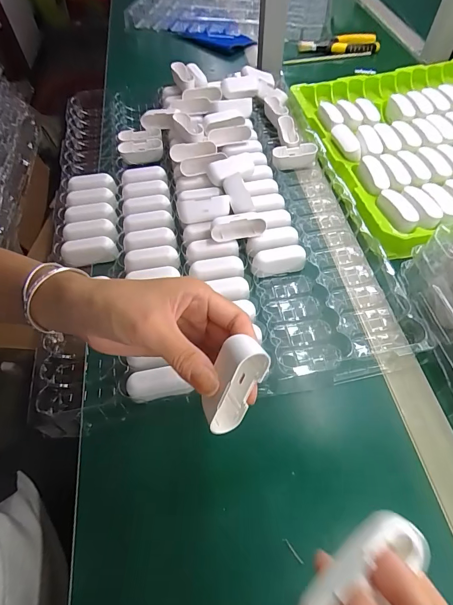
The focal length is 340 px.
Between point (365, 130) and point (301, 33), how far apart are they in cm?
41.0

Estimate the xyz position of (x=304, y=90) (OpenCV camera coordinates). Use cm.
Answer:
(14.4, -38.9, 62.4)

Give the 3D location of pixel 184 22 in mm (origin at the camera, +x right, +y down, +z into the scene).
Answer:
(-97, -651, 793)

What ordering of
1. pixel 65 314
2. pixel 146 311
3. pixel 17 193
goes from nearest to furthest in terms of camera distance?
1. pixel 146 311
2. pixel 65 314
3. pixel 17 193

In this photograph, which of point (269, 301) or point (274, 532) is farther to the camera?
point (269, 301)

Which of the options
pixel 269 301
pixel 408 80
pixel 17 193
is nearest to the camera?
pixel 269 301

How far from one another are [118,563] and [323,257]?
1.209 ft

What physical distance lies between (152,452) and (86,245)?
0.816 ft

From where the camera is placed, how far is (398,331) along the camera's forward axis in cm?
36.4

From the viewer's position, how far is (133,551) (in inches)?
11.16

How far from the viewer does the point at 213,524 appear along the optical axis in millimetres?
295

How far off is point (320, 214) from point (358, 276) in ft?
0.361

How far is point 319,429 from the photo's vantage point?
0.324m

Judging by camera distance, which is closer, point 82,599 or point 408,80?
point 82,599

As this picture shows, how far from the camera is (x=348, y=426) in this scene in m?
0.325

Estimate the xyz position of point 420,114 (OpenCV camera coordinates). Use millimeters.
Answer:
(305, -295, 536)

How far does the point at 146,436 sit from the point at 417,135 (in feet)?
1.801

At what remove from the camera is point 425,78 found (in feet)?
2.048

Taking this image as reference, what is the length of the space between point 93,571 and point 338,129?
601mm

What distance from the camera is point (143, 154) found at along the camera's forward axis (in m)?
0.513

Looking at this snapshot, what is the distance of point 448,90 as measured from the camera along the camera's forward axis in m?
0.564

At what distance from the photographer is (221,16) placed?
75.3cm

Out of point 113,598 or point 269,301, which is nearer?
point 113,598
